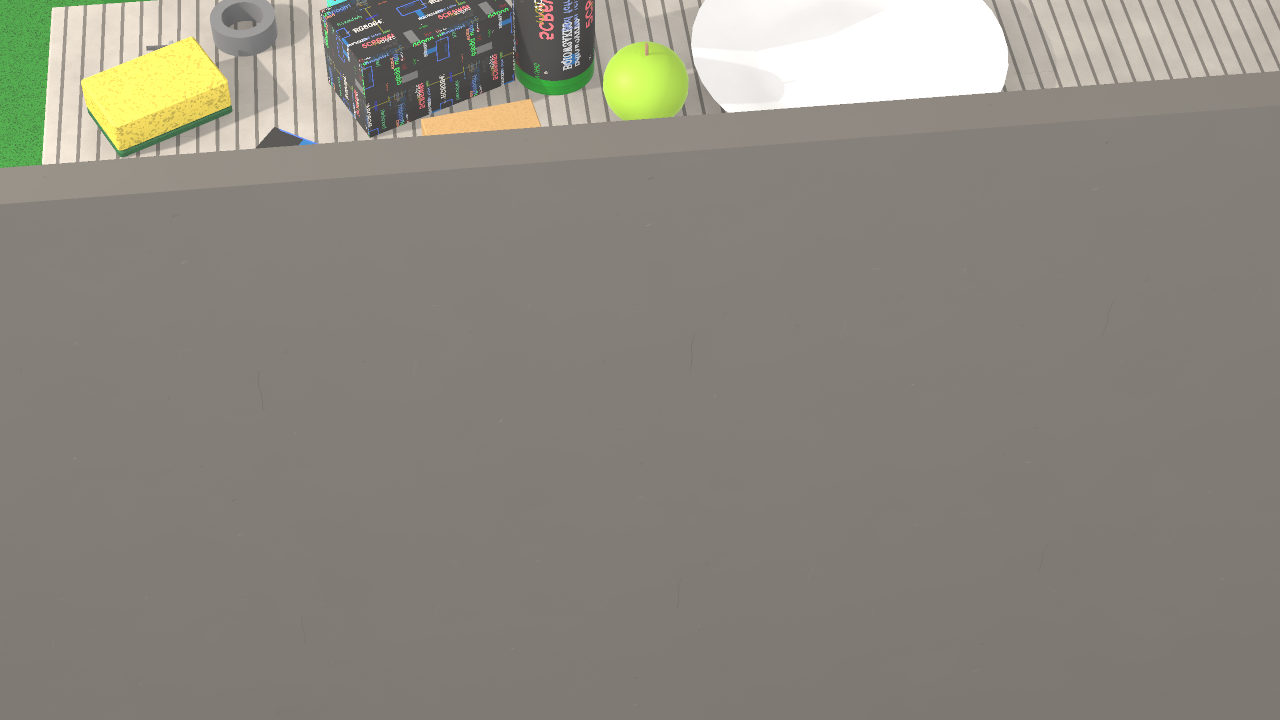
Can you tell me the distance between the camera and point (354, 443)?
1.001 m

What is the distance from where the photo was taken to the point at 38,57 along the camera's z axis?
120.37 inches

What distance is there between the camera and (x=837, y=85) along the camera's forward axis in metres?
1.680

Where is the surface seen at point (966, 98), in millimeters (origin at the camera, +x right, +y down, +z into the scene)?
(133, -107, 908)

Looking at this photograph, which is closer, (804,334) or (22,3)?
(804,334)

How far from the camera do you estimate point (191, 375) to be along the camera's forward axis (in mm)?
951

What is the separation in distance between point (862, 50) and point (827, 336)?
0.760m

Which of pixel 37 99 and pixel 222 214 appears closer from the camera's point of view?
pixel 222 214

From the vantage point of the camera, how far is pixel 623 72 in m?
1.614

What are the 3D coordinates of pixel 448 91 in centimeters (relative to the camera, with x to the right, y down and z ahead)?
(-14.2, -19.9, 165.1)

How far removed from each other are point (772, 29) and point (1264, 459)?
71.9 cm

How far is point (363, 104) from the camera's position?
5.314 feet

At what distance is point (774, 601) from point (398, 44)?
62.4 cm

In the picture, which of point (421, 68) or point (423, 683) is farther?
point (421, 68)

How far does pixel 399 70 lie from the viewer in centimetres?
160.8

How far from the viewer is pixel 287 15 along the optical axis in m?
1.726

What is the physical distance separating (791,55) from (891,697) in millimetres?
628
